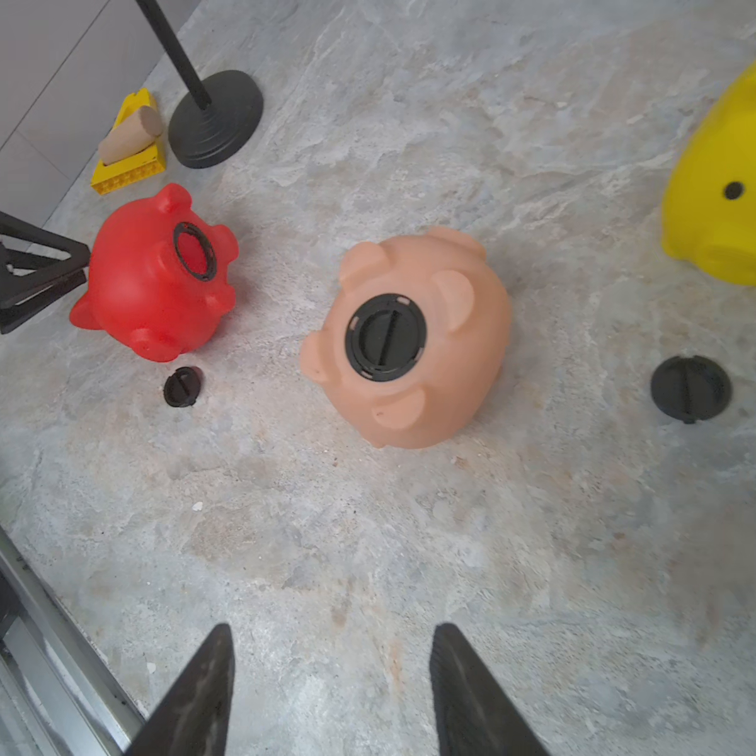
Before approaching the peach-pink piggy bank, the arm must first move 37 millimeters right and 16 millimeters up.
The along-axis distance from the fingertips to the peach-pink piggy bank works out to 146 millimeters.
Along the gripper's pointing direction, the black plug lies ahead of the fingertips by 274 millimeters.
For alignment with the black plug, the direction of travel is left.
